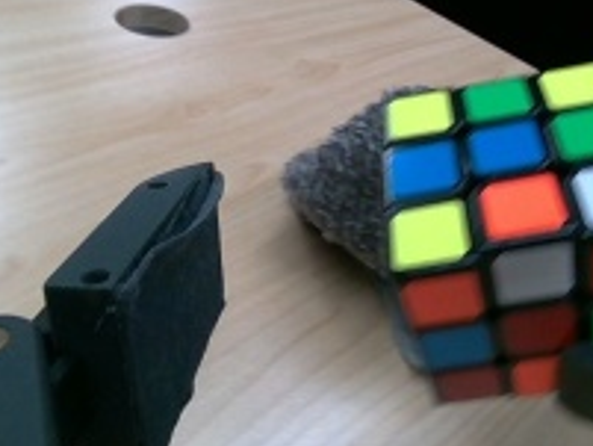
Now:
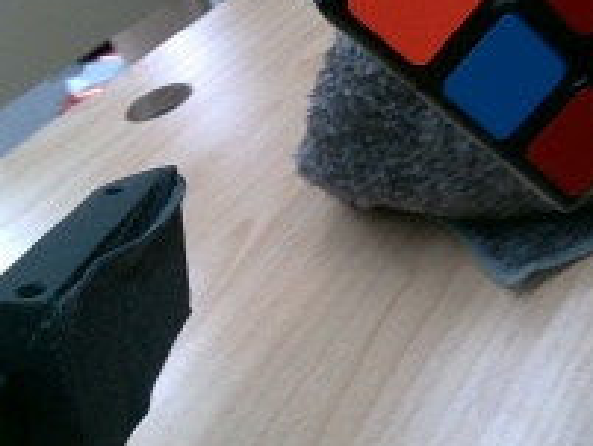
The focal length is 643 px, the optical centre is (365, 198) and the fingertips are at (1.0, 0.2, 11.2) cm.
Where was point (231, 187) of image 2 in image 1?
[199, 146]
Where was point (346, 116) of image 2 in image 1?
[358, 164]
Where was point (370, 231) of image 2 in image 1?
[311, 256]
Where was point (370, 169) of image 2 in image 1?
[351, 215]
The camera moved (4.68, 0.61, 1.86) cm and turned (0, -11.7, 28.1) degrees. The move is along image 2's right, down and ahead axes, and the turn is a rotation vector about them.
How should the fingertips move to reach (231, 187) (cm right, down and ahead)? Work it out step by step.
Same point in image 1: (199, 146)
Lens distortion: small
Corrected for the turn = (199, 146) rotated by (0, 11.7, -28.1) degrees = (324, 198)
Parallax in x = 324 - 231 = 93 px
Pixels from centre = 324 - 365 = -41 px
Depth = (focal length * move right - pixels from centre * move ahead) / parallax = (643 * 4.68 - (-41) * 1.86) / 93 = (3009.24 - (-76.26)) / 93 = 3085.5 / 93 = 33.2 cm
Right of the camera = (x - centre x) * depth / focal length = (231 - 365) * 33.2 / 643 = -6.9 cm
Down from the camera = (y - centre y) * depth / focal length = (187 - 198) * 33.2 / 643 = -0.6 cm
Offset = (right, down, depth) - fingertips = (-6.9, -0.6, 33.2) - (1.0, 0.2, 11.2) = (-7.9, -0.8, 22.0) cm
Is that point where the fingertips would close? no
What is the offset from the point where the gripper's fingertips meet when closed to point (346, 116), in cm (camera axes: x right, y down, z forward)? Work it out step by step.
Same point in image 1: (358, 164)
Lens distortion: small
Corrected for the turn = (358, 164) rotated by (0, 11.7, -28.1) degrees = (470, 139)
Parallax in x = 470 - 346 = 124 px
Pixels from centre = 470 - 365 = 105 px
Depth = (focal length * move right - pixels from centre * move ahead) / parallax = (643 * 4.68 - 105 * 1.86) / 124 = (3009.24 - 195.3) / 124 = 2813.94 / 124 = 22.7 cm
Right of the camera = (x - centre x) * depth / focal length = (346 - 365) * 22.7 / 643 = -0.7 cm
Down from the camera = (y - centre y) * depth / focal length = (116 - 198) * 22.7 / 643 = -2.9 cm
Offset = (right, down, depth) - fingertips = (-0.7, -2.9, 22.7) - (1.0, 0.2, 11.2) = (-1.7, -3.1, 11.5) cm
Is that point where the fingertips would close? no
